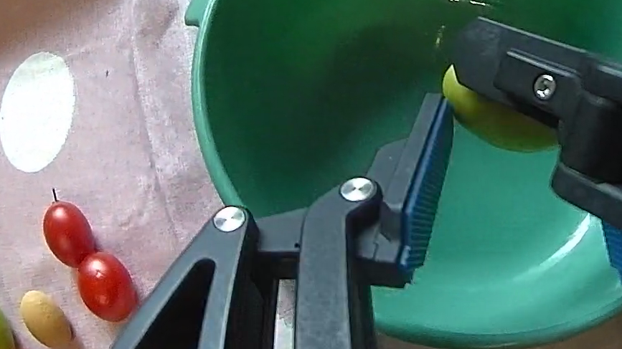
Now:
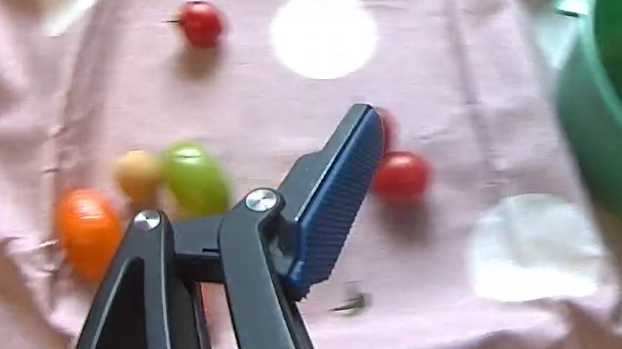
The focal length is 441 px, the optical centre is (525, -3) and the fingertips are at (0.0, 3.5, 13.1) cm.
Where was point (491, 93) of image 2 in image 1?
[167, 150]
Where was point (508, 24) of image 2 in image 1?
[178, 38]
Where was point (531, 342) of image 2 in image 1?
out of view
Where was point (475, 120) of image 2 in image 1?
[159, 193]
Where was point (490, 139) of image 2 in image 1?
[172, 219]
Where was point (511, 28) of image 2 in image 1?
[182, 44]
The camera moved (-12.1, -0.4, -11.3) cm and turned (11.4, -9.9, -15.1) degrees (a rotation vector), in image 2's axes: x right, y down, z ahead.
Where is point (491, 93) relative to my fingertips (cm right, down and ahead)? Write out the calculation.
Match in image 1: (167, 150)
Lens distortion: too large to triangulate
Estimated depth ≈ 25.7 cm
Right of the camera = (x - centre x) · depth / focal length = (491 - 525) · 25.7 / 441 = -2.0 cm
Down from the camera = (y - centre y) · depth / focal length = (93 - (-3)) · 25.7 / 441 = 5.6 cm
Offset = (right, down, depth) - fingertips = (-2.0, 5.6, 25.7) - (0.0, 3.5, 13.1) = (-2.0, 2.1, 12.6) cm
Would closing now pinch that exact spot? no
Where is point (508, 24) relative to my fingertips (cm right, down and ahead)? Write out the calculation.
Match in image 1: (178, 38)
Lens distortion: too large to triangulate
Estimated depth ≈ 29.0 cm
Right of the camera = (x - centre x) · depth / focal length = (508 - 525) · 29.0 / 441 = -1.1 cm
Down from the camera = (y - centre y) · depth / focal length = (24 - (-3)) · 29.0 / 441 = 1.8 cm
Offset = (right, down, depth) - fingertips = (-1.1, 1.8, 29.0) - (0.0, 3.5, 13.1) = (-1.1, -1.7, 15.9) cm
Would closing now pinch that exact spot? no
